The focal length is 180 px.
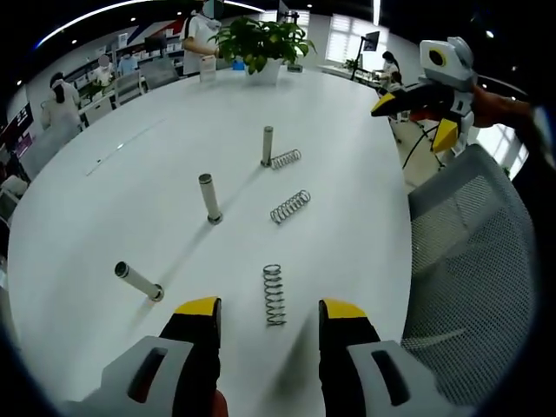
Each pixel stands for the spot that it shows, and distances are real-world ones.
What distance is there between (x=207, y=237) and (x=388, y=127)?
2.002 feet

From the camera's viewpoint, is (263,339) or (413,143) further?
(413,143)

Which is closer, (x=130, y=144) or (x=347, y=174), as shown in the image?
(x=347, y=174)

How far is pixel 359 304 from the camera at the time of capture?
14.2 cm

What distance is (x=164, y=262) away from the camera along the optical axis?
5.99 inches

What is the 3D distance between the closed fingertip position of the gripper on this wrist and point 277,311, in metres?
0.029

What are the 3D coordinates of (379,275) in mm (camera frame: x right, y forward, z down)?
(109, 160, 61)

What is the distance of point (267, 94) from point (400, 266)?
0.596 m

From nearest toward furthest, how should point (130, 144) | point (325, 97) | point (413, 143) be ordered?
1. point (130, 144)
2. point (325, 97)
3. point (413, 143)

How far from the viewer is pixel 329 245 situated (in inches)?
7.09

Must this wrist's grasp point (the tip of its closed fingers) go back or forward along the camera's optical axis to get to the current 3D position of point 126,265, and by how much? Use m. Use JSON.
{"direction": "back", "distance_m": 0.025}

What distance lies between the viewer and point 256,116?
36.8 centimetres

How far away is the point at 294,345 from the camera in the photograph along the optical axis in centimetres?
11.9

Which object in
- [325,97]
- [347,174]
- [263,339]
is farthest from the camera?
[325,97]

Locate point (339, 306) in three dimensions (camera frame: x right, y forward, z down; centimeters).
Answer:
(3.9, 9.6, 5.4)

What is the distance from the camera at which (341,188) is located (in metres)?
0.236

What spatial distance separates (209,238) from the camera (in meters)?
0.174

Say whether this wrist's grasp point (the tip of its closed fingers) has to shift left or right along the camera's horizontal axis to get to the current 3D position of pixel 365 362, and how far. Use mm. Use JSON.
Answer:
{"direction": "right", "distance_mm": 31}

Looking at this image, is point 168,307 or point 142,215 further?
point 142,215

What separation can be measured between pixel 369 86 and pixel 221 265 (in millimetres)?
3219

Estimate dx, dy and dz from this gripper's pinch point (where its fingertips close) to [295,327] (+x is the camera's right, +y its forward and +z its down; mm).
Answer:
(14, 13, 32)

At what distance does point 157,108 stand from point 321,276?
0.662 m

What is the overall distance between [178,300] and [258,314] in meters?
0.071

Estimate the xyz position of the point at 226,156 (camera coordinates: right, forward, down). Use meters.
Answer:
(-0.071, 0.260, -0.090)

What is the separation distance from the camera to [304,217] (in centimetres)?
20.0

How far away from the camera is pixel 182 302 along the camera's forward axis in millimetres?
132

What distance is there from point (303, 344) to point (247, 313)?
0.174ft
